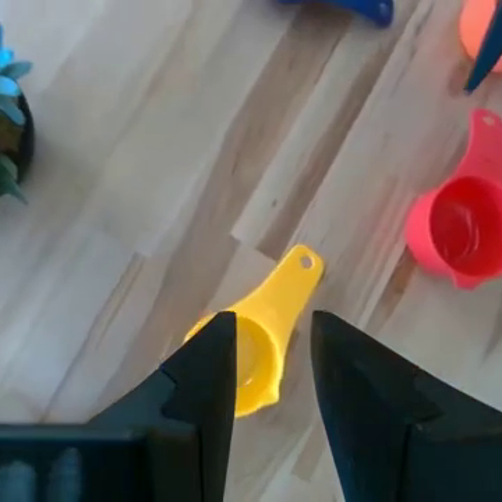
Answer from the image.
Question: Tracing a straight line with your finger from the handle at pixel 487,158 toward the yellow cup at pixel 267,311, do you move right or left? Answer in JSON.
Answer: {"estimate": "left"}

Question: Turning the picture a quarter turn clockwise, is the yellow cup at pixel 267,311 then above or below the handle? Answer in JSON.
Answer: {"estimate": "above"}

